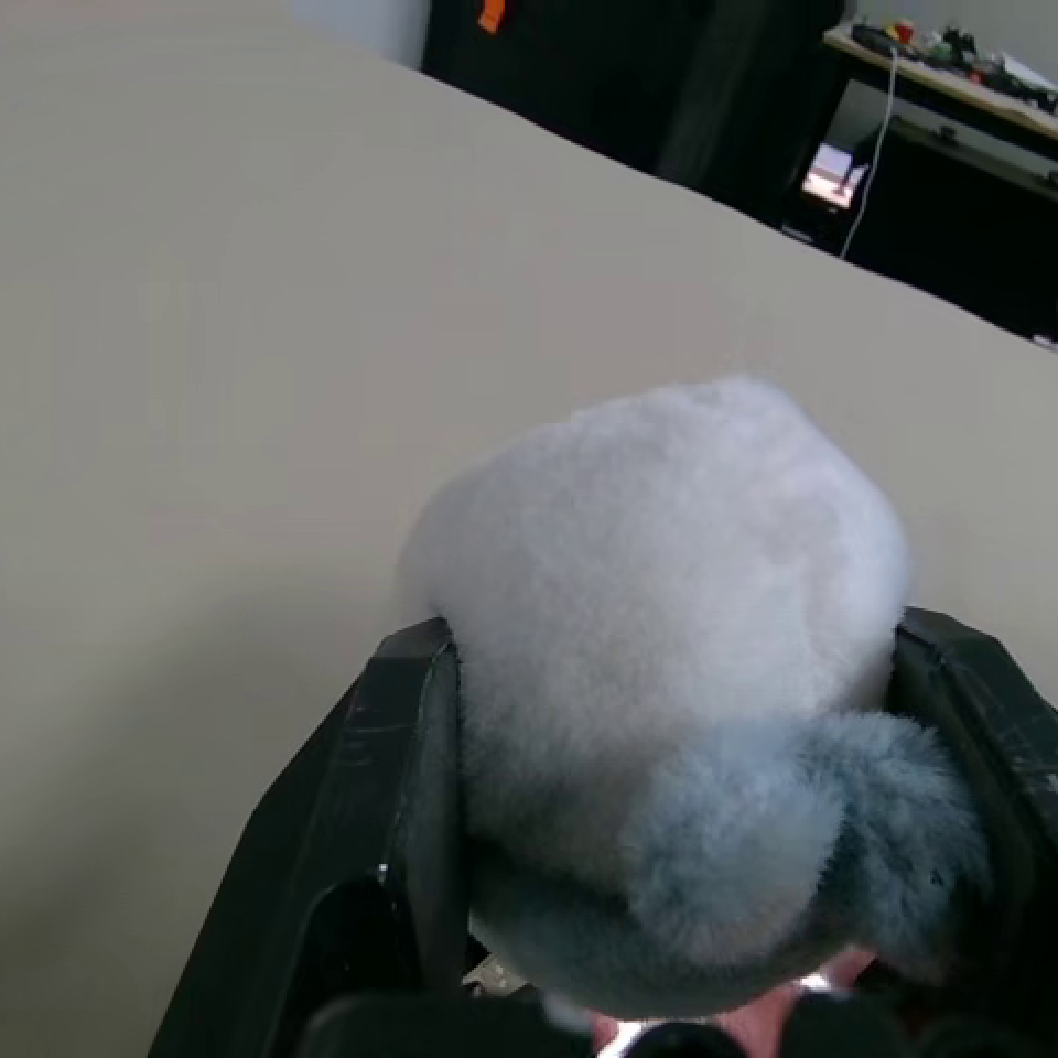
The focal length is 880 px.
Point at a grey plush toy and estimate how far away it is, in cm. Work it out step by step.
Location: (666, 578)
Edges: (626, 399), (753, 996)
Apparent size = √((753 - 626)² + (996 - 399)²) = 610 px
Physical size ≈ 6.1 cm
Distance = focal length × physical size / apparent size = 880 × 6.1 / 610 = 8.8 cm
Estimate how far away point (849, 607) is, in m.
0.09
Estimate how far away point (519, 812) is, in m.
0.08
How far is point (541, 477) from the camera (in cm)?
9.2
